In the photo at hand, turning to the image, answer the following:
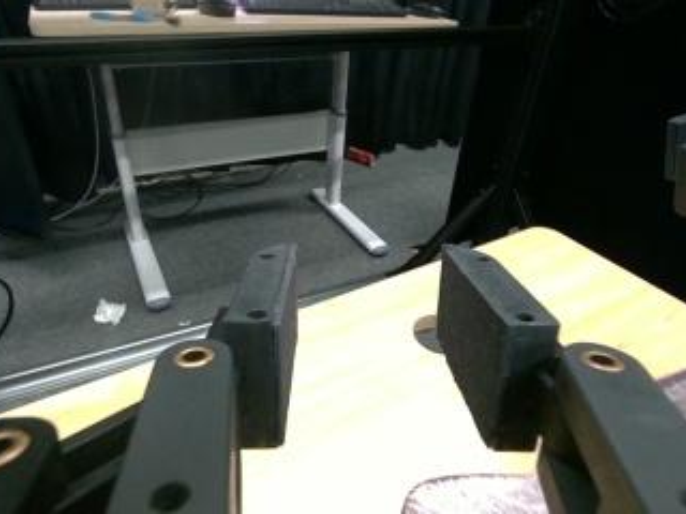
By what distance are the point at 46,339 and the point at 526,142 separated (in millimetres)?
1414

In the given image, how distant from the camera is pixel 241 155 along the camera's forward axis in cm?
159.5

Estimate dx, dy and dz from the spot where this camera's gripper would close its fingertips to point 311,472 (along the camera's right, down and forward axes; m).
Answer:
(-0.025, 0.130, 0.182)

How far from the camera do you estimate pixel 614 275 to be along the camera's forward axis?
1.668ft

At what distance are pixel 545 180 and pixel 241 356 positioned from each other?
1504 mm

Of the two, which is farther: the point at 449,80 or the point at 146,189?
the point at 449,80

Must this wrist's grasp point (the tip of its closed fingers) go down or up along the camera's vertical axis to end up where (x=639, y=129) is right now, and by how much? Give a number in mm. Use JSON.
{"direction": "up", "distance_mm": 320}

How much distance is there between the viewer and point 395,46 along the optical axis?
3.413ft

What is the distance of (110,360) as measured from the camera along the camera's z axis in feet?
3.690

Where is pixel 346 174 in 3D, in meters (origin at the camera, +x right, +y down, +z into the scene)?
(0.013, -0.383, 2.167)

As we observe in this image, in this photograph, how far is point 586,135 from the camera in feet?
4.213

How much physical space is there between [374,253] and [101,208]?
3.392 feet

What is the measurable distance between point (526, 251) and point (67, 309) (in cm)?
122.6

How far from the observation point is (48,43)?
28.02 inches

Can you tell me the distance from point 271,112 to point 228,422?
198.2 cm

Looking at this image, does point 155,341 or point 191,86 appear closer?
point 155,341

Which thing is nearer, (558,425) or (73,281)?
(558,425)

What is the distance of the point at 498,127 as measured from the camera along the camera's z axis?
1377 mm

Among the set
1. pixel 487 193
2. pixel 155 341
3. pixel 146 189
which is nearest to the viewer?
pixel 155 341

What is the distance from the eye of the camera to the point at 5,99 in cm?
108.3

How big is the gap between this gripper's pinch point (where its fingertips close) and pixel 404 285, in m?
0.353

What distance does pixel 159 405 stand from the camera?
0.184 ft

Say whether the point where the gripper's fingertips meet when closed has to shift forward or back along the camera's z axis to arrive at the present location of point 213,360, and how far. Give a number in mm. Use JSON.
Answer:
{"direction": "back", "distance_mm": 48}

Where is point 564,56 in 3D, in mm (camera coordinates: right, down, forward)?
(597, -540, 1271)

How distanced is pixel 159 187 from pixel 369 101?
1039 mm

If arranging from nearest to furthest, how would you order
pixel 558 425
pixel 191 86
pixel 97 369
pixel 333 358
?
pixel 558 425 < pixel 333 358 < pixel 97 369 < pixel 191 86

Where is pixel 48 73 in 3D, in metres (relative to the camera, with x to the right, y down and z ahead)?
(-0.960, -0.597, 1.467)
